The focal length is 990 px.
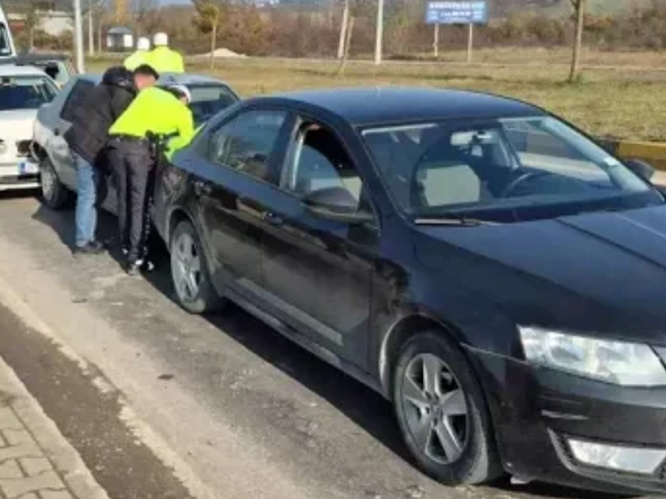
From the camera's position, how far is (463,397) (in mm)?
3959

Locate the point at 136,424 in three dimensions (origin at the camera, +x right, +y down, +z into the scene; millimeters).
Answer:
(-931, 832, 4673)

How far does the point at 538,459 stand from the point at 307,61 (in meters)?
52.9

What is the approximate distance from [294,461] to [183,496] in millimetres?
580

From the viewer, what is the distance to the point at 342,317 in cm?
465

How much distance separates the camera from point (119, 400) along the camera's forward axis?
4.97 meters

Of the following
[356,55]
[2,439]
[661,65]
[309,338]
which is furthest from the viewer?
[356,55]

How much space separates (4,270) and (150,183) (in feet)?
4.55

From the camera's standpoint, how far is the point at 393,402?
4.38 meters

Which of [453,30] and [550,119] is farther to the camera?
[453,30]

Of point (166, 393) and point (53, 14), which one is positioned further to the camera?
point (53, 14)

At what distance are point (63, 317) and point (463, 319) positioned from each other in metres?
3.39

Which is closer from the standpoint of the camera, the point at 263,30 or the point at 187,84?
the point at 187,84

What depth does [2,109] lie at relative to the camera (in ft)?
35.6

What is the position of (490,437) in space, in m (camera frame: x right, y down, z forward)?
(0.58, 0.71, 3.88)

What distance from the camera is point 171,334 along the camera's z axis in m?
6.06

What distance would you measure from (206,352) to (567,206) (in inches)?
88.0

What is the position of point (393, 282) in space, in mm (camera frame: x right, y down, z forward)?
(247, 138, 4275)

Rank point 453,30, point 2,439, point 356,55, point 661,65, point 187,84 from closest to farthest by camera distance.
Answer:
point 2,439, point 187,84, point 661,65, point 356,55, point 453,30

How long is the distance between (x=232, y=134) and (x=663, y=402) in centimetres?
322

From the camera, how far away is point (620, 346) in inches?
142

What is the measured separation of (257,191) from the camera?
17.8ft

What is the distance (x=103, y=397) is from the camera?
5.01 m
